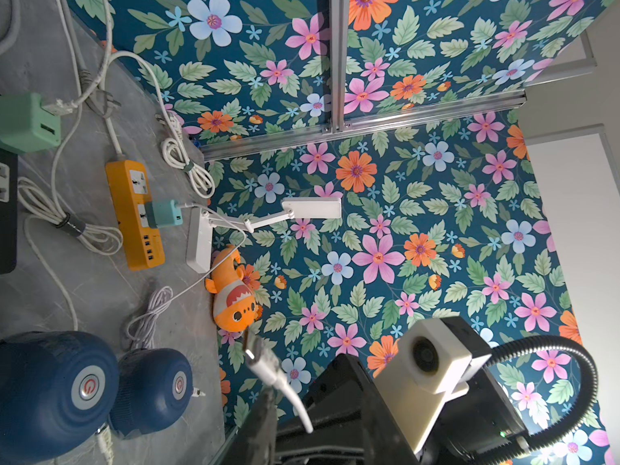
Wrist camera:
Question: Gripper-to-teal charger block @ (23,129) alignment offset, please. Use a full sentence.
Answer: Relative to where the gripper currently aims, the teal charger block @ (23,129) lies 26.0 cm left and 6.6 cm up.

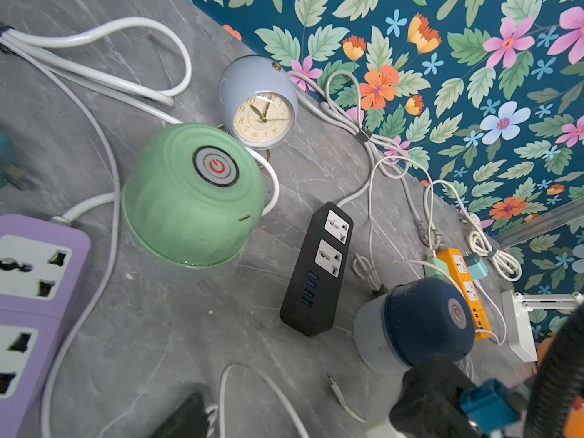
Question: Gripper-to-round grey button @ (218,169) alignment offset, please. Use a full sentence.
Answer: Relative to where the gripper currently aims, the round grey button @ (218,169) lies 6.4 cm left and 4.9 cm up.

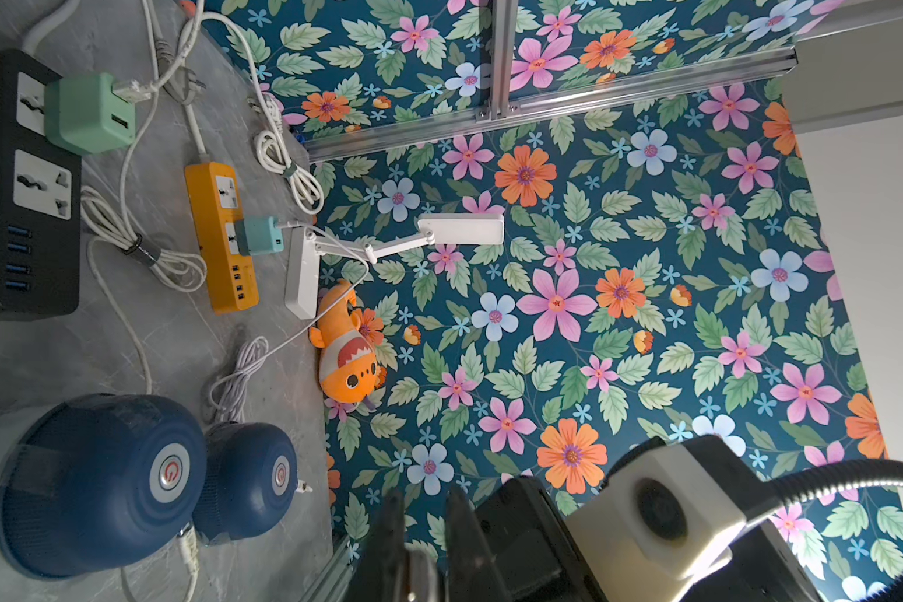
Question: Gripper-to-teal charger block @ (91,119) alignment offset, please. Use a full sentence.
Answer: Relative to where the gripper currently aims, the teal charger block @ (91,119) lies 22.1 cm left and 6.3 cm up.

